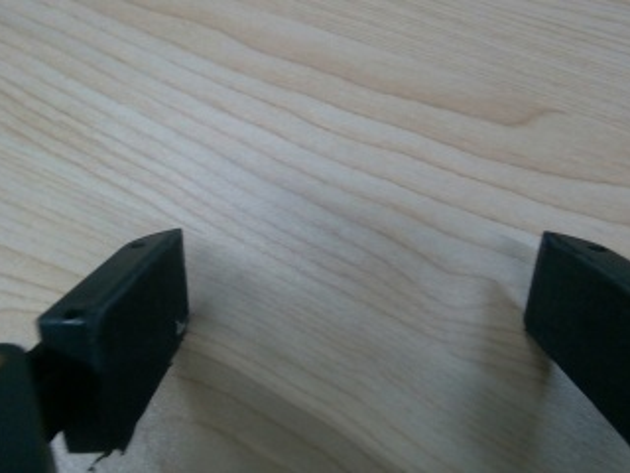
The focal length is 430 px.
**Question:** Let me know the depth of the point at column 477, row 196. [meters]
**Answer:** 0.118 m.

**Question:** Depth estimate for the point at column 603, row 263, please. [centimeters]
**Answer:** 7.3 cm.

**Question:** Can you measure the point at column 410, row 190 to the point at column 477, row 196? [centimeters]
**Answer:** 1.8 cm.

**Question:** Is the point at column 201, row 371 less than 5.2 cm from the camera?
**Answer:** No.

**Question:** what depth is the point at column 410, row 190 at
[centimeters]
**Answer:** 11.9 cm.

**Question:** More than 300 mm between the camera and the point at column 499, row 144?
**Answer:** No.

